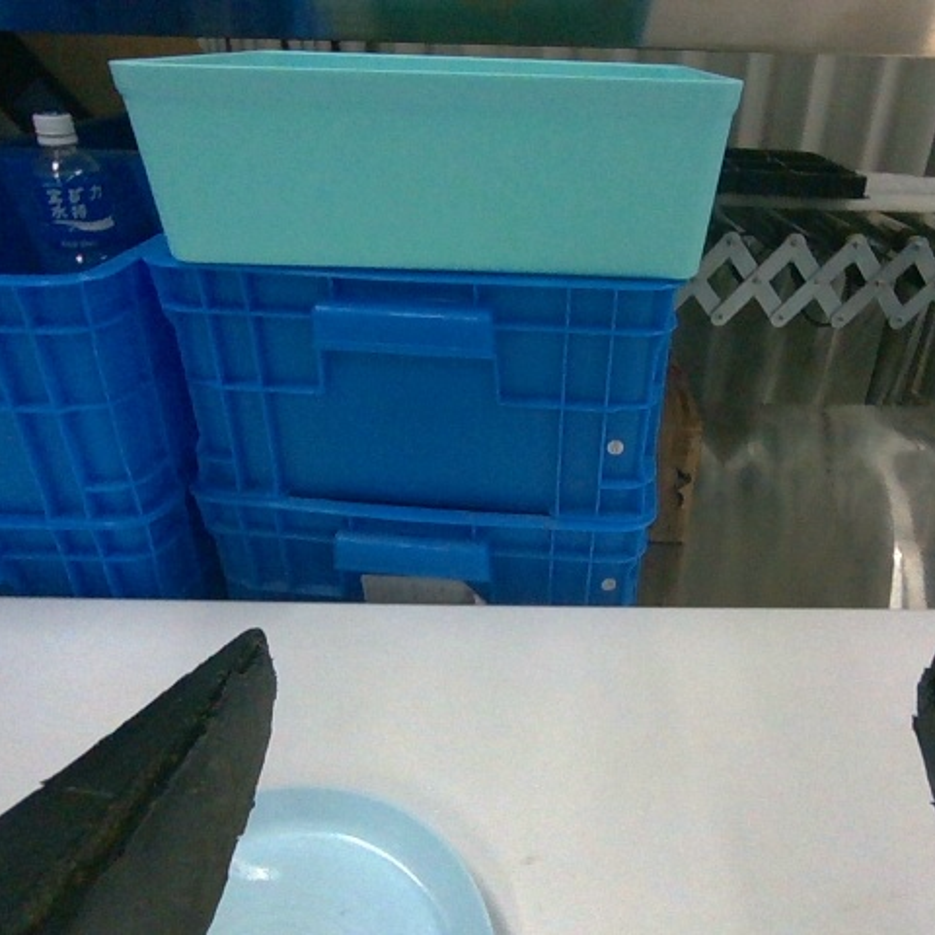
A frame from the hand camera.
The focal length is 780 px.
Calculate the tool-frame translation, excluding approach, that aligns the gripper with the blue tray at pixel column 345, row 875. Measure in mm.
left: 92 millimetres / down: 251 millimetres
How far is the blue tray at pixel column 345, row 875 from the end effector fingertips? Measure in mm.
299 millimetres
